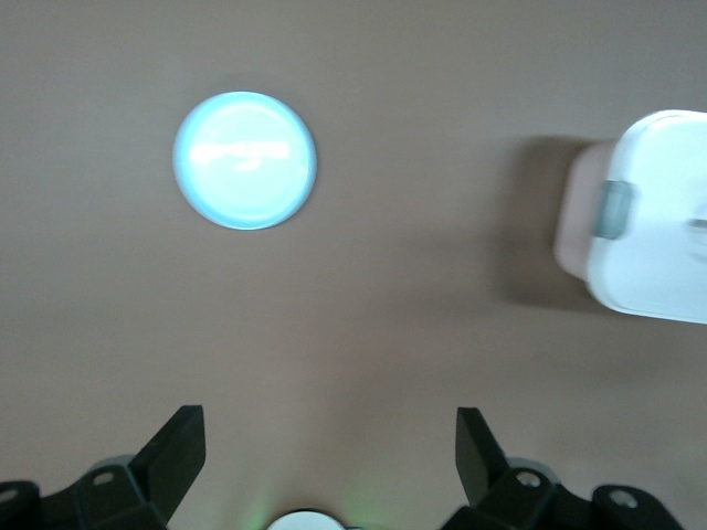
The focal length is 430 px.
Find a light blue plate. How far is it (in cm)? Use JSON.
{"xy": [244, 148], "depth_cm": 59.1}
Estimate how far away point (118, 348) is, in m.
0.645
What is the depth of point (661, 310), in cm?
51.0
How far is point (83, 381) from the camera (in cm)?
65.2
